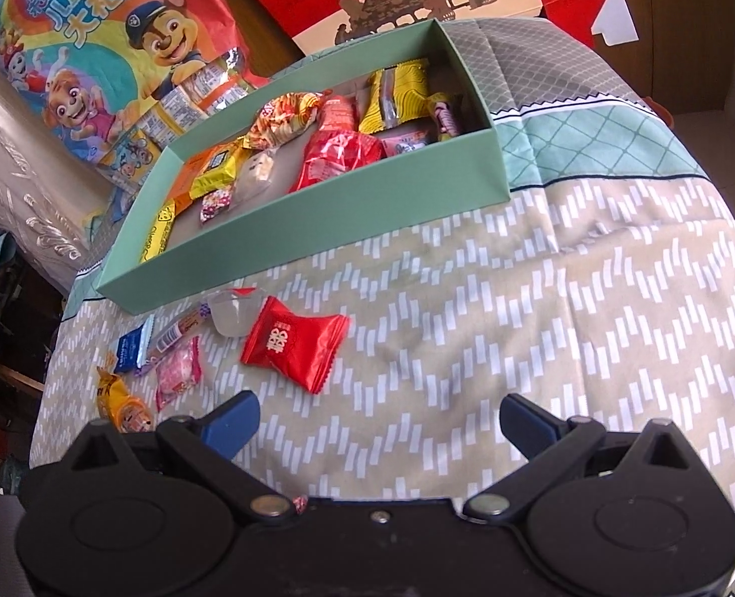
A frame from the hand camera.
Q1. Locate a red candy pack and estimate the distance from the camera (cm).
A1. (x=295, y=345), 22.1 centimetres

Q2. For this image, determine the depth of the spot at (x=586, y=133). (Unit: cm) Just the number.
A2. 22.6

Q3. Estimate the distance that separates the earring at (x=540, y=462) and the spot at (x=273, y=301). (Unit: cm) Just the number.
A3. Can't see any earring

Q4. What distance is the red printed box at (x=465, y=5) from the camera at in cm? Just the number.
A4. 38.9

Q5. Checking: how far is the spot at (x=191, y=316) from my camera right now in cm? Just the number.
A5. 27.9

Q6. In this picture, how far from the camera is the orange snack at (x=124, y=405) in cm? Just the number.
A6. 26.4

